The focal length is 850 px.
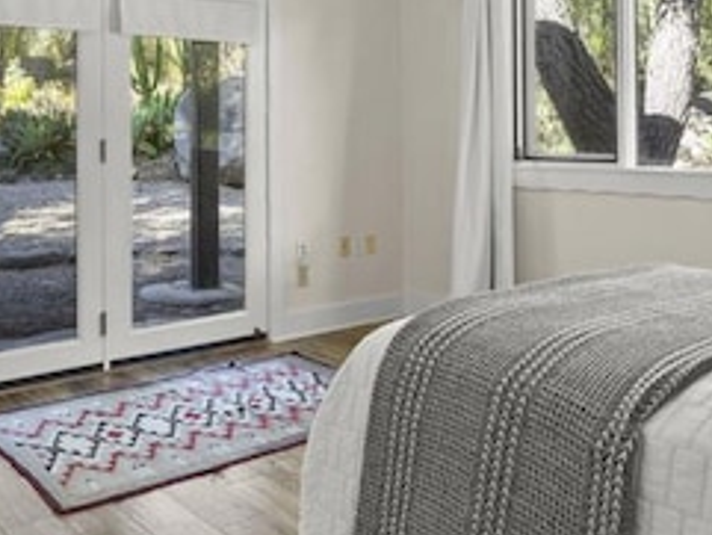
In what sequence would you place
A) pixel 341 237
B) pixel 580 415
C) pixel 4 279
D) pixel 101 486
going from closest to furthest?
pixel 580 415
pixel 101 486
pixel 4 279
pixel 341 237

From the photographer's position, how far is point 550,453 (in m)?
1.59

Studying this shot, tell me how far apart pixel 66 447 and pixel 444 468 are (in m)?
1.74

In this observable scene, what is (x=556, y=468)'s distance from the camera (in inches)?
62.2

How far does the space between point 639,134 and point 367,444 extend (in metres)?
2.57

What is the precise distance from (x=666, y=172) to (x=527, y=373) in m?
2.40

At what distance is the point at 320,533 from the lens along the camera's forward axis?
2.09 m

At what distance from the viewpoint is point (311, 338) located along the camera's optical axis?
4.60 metres

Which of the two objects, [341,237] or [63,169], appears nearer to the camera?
[63,169]

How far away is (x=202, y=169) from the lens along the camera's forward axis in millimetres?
4220

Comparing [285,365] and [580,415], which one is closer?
[580,415]

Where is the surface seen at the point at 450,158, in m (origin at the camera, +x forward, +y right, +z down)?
(4.71, 0.52, -0.63)

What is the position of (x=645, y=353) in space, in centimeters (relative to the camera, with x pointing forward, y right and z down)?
(167, 55, 15)

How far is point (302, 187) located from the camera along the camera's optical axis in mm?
4580

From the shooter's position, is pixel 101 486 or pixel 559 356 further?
pixel 101 486

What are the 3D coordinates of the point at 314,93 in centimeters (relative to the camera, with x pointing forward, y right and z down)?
(456, -23, -97)

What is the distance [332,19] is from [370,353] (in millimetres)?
3007

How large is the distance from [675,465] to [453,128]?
3.41m

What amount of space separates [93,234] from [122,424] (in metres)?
0.97

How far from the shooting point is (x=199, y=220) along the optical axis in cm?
425

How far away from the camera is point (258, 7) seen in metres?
4.22

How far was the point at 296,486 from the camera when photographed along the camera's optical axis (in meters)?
2.81

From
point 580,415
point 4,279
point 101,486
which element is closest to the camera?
point 580,415
